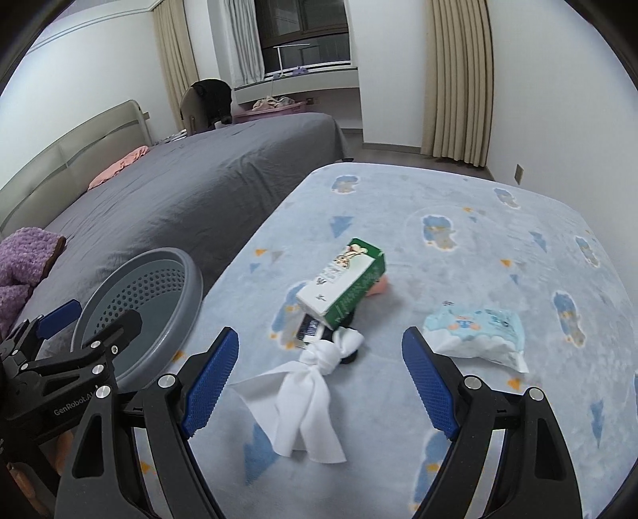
**Estimate depth: the knotted white tissue at (315,383).
a: 0.116m b: 0.168m**
b

**What's farther from the viewpoint: the light-blue blanket at (459,240) or the blue wipes pack at (475,331)?
a: the blue wipes pack b: the light-blue blanket**
b

**Distance of the surface at (347,233) from the lens?
a: 0.339m b: 0.157m**
a

**What distance is the green-and-white carton at (343,284) from the camera at?
a: 0.626m b: 0.357m c: 0.204m**
c

**Estimate how far from the lens the surface at (325,427) is.
a: 0.100m b: 0.147m c: 0.218m**
b

**Which one's nearer, the surface at (168,201) or the surface at (355,250)?
a: the surface at (168,201) b: the surface at (355,250)**
b

**At what distance from the camera does the surface at (224,323) appear?
a: 0.250m b: 1.169m c: 0.116m d: 0.541m**
a

